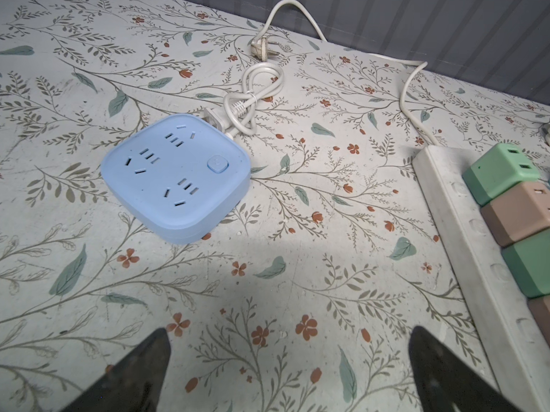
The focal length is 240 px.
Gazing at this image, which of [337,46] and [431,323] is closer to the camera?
[431,323]

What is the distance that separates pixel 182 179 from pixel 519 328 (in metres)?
0.289

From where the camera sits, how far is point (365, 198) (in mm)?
256

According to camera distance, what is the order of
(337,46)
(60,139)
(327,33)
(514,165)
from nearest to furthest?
(514,165), (60,139), (337,46), (327,33)

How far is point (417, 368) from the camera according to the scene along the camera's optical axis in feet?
0.280

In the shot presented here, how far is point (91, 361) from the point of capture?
0.158m

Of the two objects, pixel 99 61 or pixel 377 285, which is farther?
pixel 99 61

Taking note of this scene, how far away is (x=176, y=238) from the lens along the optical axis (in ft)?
0.621

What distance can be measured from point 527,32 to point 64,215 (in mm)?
705

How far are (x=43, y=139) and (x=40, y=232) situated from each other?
92 mm

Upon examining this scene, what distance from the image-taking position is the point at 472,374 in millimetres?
66

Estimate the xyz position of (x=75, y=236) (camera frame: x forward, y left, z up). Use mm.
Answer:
(194, 152, -22)

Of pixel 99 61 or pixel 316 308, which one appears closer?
pixel 316 308

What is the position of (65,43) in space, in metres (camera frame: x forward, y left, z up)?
(0.303, 0.250, 0.183)

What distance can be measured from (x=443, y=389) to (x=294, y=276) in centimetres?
13.6

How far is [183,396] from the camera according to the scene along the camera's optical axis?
155 mm

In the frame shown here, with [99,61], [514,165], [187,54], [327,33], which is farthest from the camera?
[327,33]

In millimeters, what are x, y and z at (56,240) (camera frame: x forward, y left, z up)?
(191, 163, -24)

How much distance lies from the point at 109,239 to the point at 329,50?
0.406m

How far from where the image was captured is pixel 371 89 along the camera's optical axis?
36.5 cm

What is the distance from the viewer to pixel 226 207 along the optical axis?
20.7 centimetres

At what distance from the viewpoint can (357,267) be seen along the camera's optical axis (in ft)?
0.705

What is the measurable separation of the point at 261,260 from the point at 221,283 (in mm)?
35
